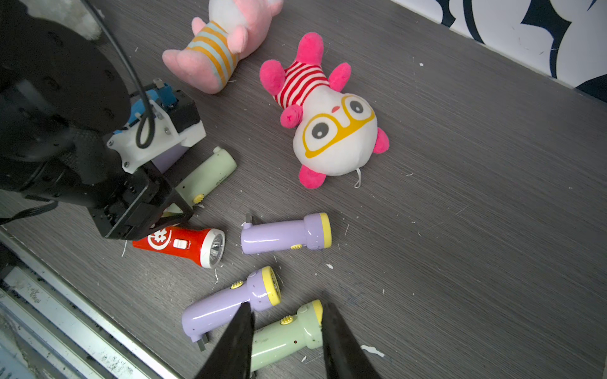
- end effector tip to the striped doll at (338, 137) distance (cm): 21.1
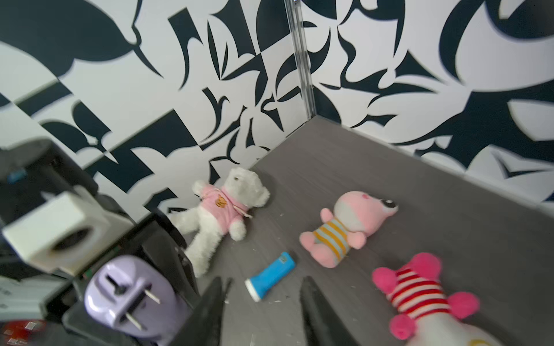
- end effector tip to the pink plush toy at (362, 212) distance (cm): 35.7
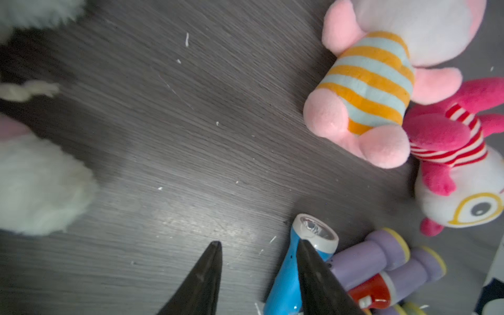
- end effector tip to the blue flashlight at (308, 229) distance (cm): 10.6
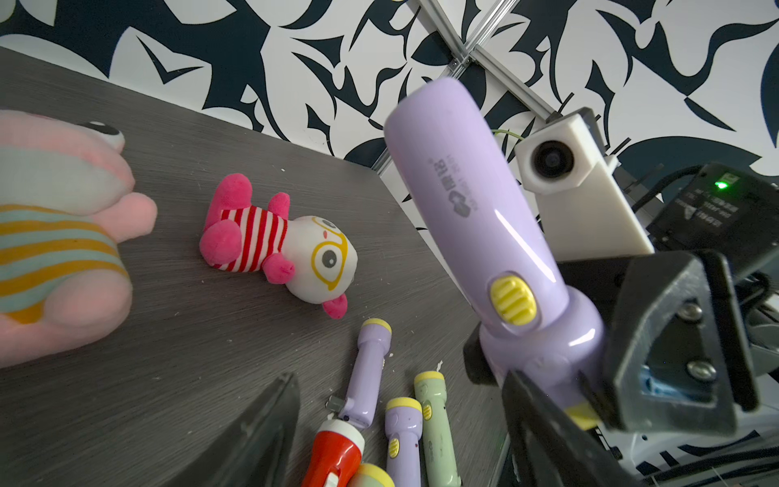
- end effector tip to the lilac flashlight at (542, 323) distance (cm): 5.3
